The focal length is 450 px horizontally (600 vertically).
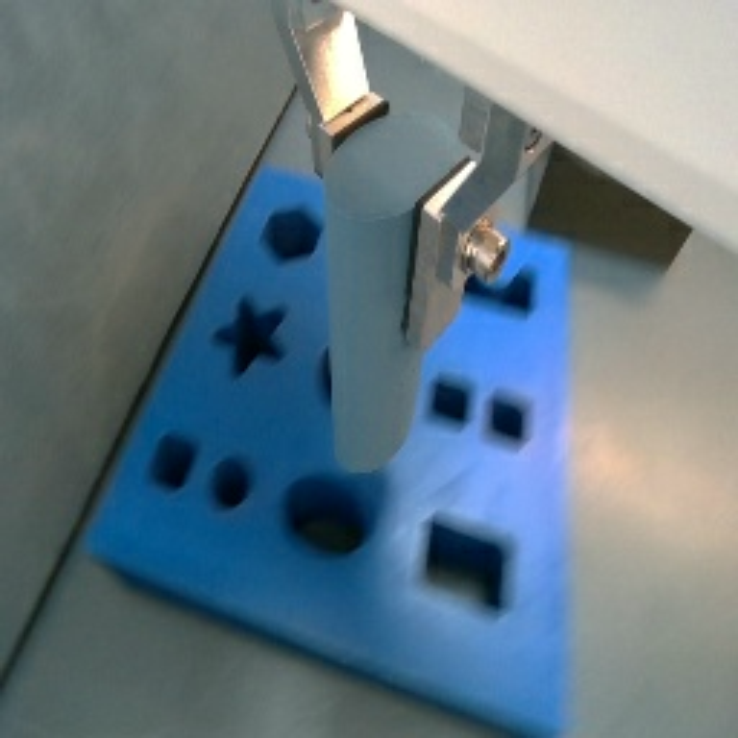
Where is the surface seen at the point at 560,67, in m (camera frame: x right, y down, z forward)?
(0.030, -0.034, 0.066)

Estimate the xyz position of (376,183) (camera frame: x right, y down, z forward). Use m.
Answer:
(0.004, -0.037, 0.119)

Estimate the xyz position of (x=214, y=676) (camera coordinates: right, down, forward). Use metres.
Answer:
(-0.078, 0.122, 0.240)

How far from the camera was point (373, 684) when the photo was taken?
23.8 cm

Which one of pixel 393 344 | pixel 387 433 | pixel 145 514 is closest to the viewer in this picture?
pixel 393 344

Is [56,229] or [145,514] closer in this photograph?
[145,514]

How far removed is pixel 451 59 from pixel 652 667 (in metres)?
0.278

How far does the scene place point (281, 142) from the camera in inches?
17.15

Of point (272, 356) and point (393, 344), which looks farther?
point (272, 356)

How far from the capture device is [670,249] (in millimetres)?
366

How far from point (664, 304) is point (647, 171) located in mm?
361

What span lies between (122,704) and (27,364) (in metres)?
0.151

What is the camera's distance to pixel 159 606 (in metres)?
0.254

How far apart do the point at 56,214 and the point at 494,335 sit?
27.8 cm

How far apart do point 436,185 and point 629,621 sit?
9.49 inches

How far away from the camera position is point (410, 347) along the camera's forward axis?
0.490ft

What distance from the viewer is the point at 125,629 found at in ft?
0.815

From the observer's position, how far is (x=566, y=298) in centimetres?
29.5

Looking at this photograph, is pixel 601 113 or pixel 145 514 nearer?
pixel 601 113

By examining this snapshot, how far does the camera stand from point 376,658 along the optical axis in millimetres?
200

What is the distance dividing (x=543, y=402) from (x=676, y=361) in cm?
15.4

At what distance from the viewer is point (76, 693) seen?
0.771ft

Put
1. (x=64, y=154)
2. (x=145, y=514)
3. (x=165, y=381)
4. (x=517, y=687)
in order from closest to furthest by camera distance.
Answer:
(x=517, y=687) < (x=145, y=514) < (x=165, y=381) < (x=64, y=154)
